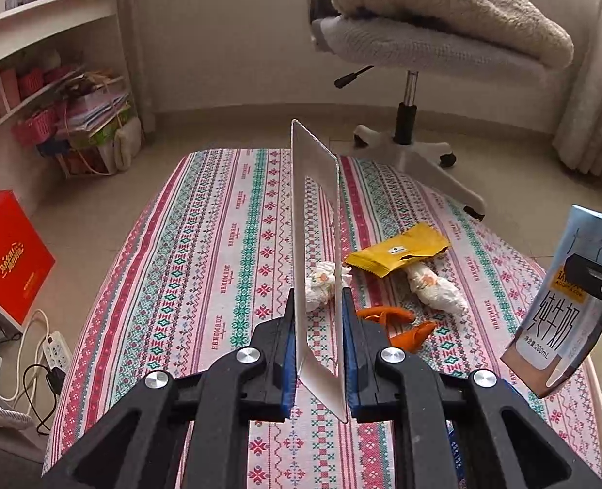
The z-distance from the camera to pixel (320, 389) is 10.3 centimetres.
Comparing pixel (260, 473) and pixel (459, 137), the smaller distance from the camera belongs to pixel (260, 473).
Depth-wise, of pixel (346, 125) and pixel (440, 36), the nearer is pixel (440, 36).
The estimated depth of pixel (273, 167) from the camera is 49.7 centimetres.
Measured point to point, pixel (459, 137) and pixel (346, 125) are 52.6 centimetres apart.
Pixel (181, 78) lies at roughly 105.9 centimetres from the camera.
